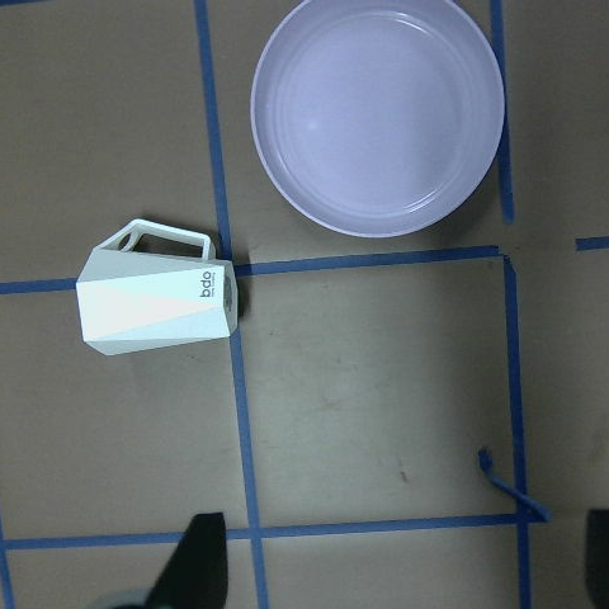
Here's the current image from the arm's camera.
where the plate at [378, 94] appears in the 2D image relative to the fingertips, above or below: above
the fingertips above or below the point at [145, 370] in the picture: below
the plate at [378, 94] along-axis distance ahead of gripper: 34.0 cm
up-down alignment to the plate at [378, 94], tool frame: 19.6 cm up
